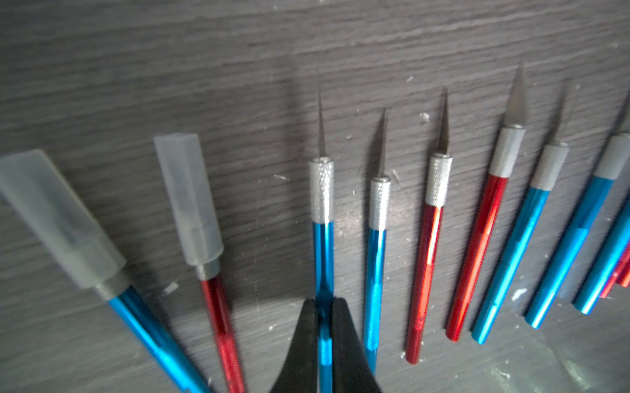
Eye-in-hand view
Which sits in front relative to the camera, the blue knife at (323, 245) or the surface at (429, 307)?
That would be the blue knife at (323, 245).

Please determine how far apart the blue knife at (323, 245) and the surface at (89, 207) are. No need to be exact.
The distance is about 8cm.

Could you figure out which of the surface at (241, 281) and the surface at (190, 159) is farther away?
That's the surface at (241, 281).

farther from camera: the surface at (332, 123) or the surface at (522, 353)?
The farther one is the surface at (522, 353).

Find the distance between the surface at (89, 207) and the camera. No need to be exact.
I'd say 7cm.

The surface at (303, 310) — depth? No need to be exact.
That's 9cm.

